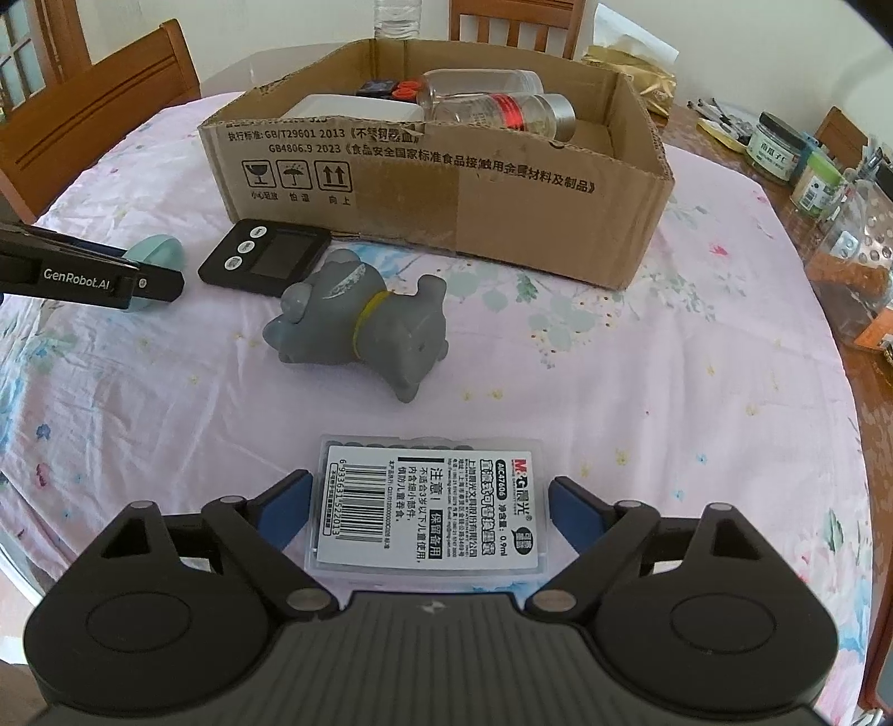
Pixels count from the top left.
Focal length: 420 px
What depth does the camera see the toy animal at? -> Somewhere near 15.5cm.
ok so the white label located at [395, 507] and the black timer, which one is further away from the camera in this shot -> That's the black timer.
Depth to the cardboard box, please. -> Roughly 17.3cm from the viewpoint.
How long is the white label located at [395, 507] in actual size? -> Roughly 7.7cm.
